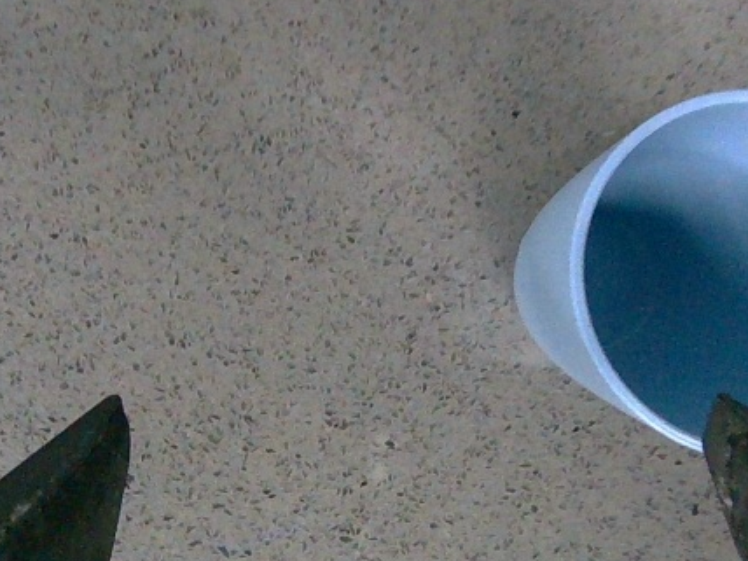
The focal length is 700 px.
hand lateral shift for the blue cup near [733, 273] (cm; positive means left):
-11
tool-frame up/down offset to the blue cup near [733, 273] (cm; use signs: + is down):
3
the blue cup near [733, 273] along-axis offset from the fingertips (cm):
10
